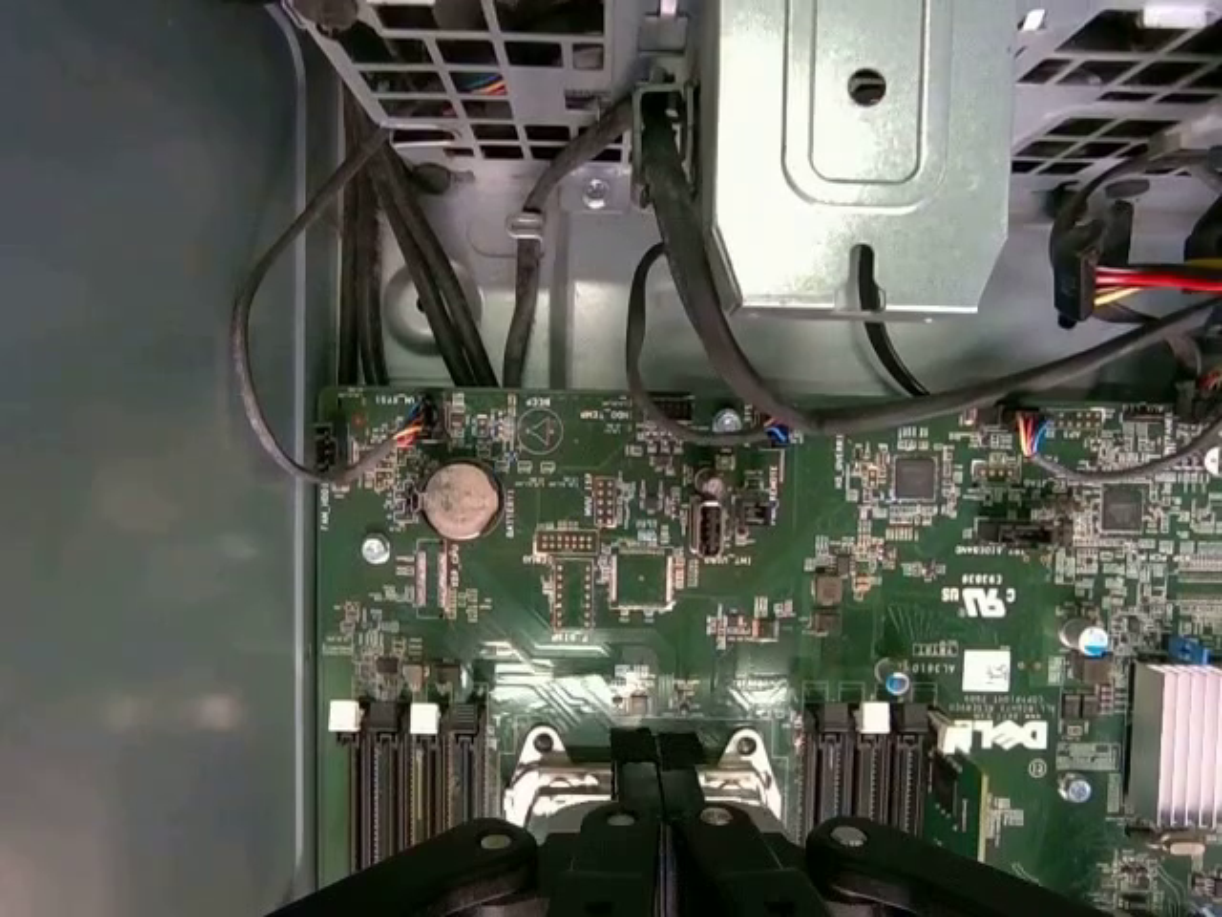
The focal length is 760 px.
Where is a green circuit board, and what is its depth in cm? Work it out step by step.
Pixel: (655, 581)
Edge pixels: (318, 630), (1136, 664)
Apparent size = √((1136 - 318)² + (664 - 630)²) = 819 px
Actual size ≈ 22.7 cm
Distance = focal length × actual size / apparent size = 760 × 22.7 / 819 = 21.1 cm
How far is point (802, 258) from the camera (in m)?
0.121
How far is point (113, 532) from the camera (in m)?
0.124
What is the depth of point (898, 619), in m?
0.207
